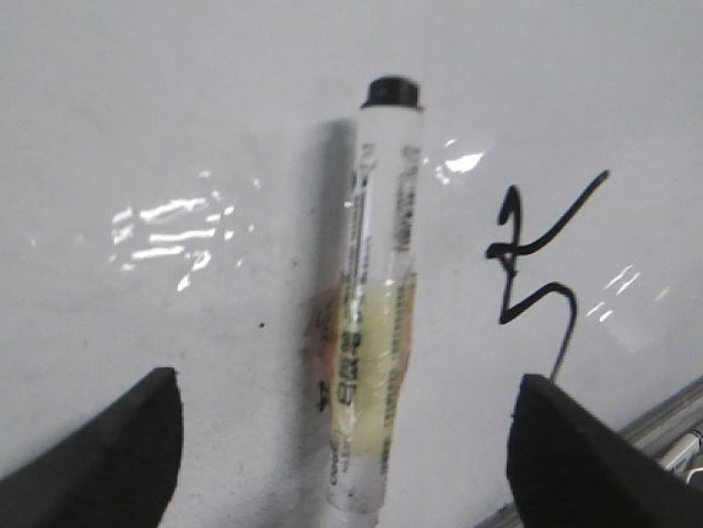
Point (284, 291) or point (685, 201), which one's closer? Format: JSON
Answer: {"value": "point (284, 291)"}
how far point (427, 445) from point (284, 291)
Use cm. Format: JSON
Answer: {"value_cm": 7.8}
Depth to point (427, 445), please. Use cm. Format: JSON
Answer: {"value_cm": 20.0}
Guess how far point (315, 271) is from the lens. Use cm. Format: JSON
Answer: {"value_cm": 16.5}
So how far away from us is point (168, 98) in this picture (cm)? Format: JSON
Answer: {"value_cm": 13.5}
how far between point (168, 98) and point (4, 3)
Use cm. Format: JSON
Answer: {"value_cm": 3.5}
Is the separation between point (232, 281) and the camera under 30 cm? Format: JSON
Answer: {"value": true}
